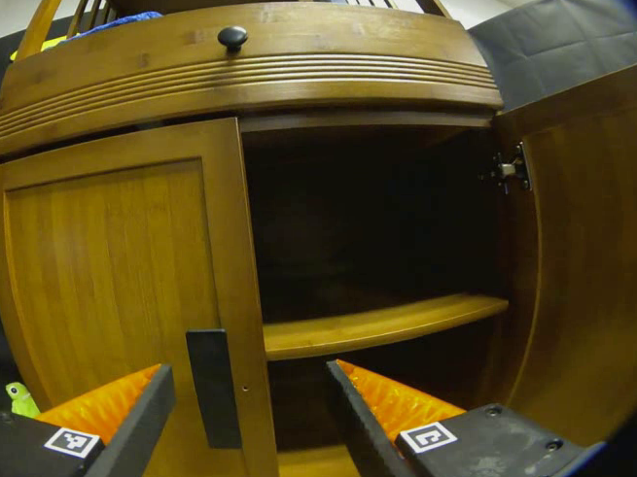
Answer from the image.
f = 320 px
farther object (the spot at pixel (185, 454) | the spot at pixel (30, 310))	the spot at pixel (185, 454)
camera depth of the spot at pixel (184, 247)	24 cm
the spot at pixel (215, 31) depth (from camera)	23 cm
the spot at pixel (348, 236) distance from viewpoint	72 cm
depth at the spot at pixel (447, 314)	31 cm
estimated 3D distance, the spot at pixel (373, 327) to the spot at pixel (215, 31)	38 cm
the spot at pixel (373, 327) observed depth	30 cm
